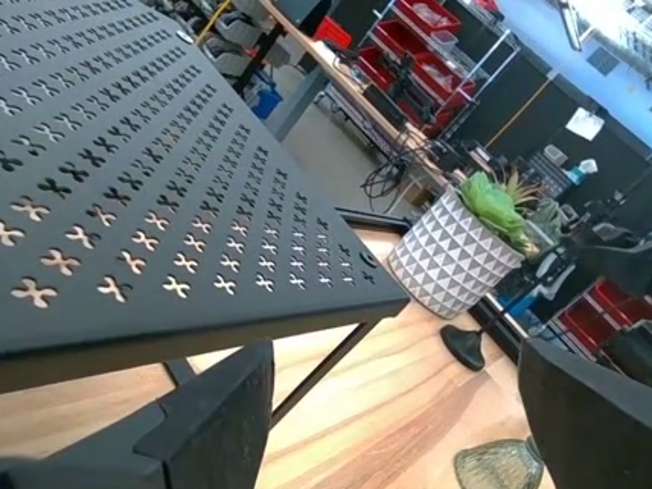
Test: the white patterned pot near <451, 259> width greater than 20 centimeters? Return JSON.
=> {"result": false}
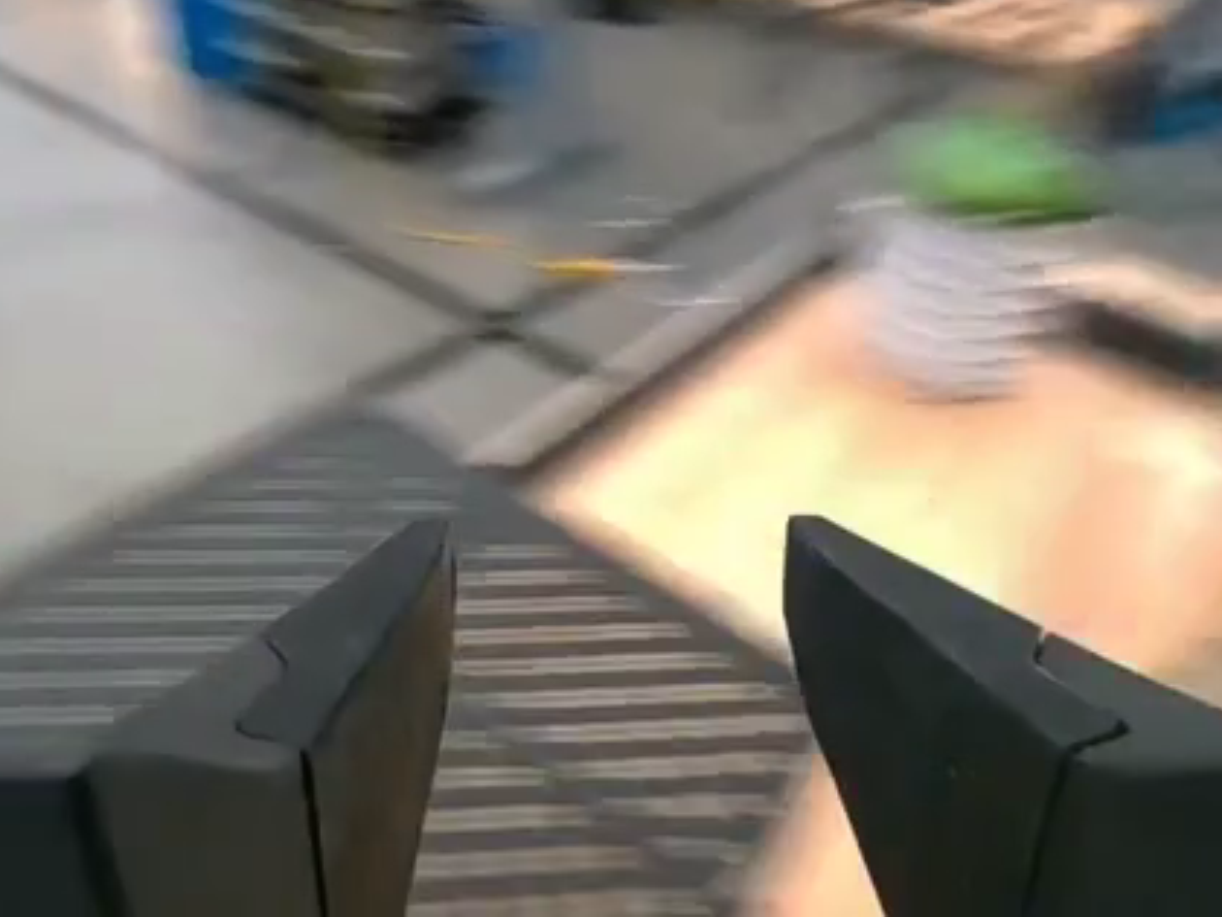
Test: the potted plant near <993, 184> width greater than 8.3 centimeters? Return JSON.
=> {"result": true}
